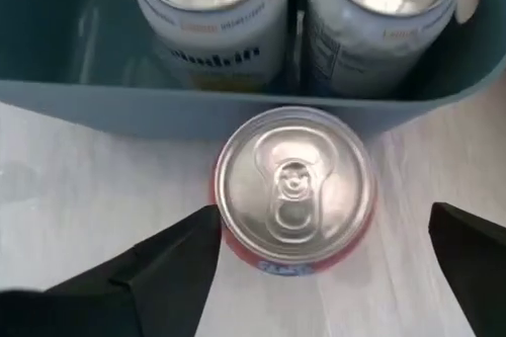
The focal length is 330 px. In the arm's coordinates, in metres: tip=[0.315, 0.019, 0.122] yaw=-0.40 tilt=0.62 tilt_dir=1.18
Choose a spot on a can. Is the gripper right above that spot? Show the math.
Can: at (294, 178)
Where the gripper would land: (327, 224)
Offset right in the picture ≈ -0.011 m
Offset up in the picture ≈ 0.017 m
Picture right, in the arm's axes = (cos(yaw), sin(yaw)) = (cos(-0.40), sin(-0.40)) = (0.921, -0.389)
Picture up, in the arm's axes = (-sin(yaw), cos(yaw)) = (0.389, 0.921)
Move = offset right * picture right + offset up * picture up = -0.011 * (0.921, -0.389) + 0.017 * (0.389, 0.921) = (-0.004, 0.020) m
New position = tip + move = (0.315, 0.019) + (-0.004, 0.020) = (0.311, 0.039) m
Distance to move = sqrt((-0.004)^2 + 0.020^2) = 0.02040 m
Lined up (within 0.02 m)? 0.02040 >= 0.02, so no
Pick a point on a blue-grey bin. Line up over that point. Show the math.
Blue-grey bin: at (63, 35)
Where the gripper would land: (327, 224)
Offset right in the picture ≈ -0.175 m
Offset up in the picture ≈ 0.138 m
Picture right, in the arm's axes = (cos(yaw), sin(yaw)) = (cos(-0.40), sin(-0.40)) = (0.921, -0.389)
Picture up, in the arm's axes = (-sin(yaw), cos(yaw)) = (0.389, 0.921)
Move = offset right * picture right + offset up * picture up = -0.175 * (0.921, -0.389) + 0.138 * (0.389, 0.921) = (-0.107, 0.195) m
New position = tip + move = (0.315, 0.019) + (-0.107, 0.195) = (0.208, 0.214) m
Distance to move = sqrt((-0.107)^2 + 0.195^2) = 0.222 m
Lined up to begin with (within 0.02 m)? 0.222 >= 0.02, so no
